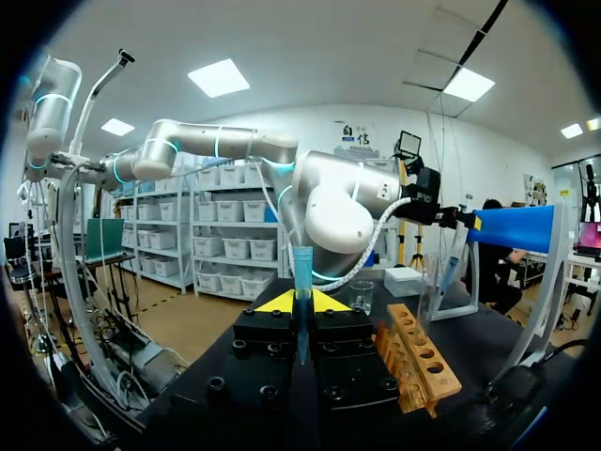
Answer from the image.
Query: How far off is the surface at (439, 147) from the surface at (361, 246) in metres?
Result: 2.93
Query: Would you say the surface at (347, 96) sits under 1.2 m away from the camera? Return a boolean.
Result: false
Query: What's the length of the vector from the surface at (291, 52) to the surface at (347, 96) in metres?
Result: 1.05
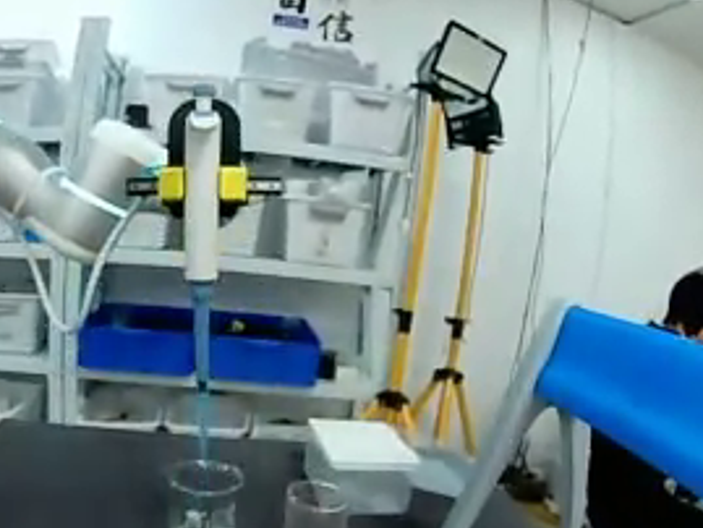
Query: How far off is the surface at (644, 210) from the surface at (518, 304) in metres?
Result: 1.00
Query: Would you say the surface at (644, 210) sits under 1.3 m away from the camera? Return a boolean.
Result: false
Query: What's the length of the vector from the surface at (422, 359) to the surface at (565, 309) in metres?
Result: 2.17
